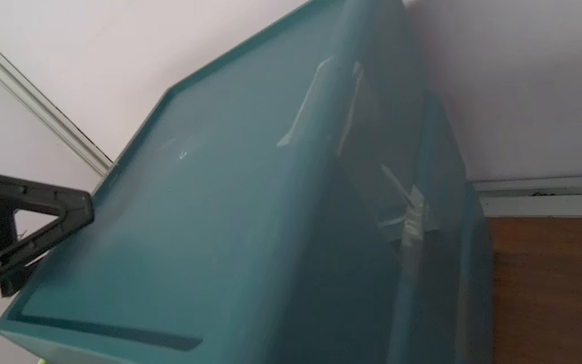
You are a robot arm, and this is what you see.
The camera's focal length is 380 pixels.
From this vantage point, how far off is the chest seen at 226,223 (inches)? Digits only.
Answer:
5.2
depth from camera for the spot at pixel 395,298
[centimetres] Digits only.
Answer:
15.3
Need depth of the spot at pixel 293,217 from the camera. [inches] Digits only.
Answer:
4.5
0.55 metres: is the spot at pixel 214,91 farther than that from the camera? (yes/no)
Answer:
No.
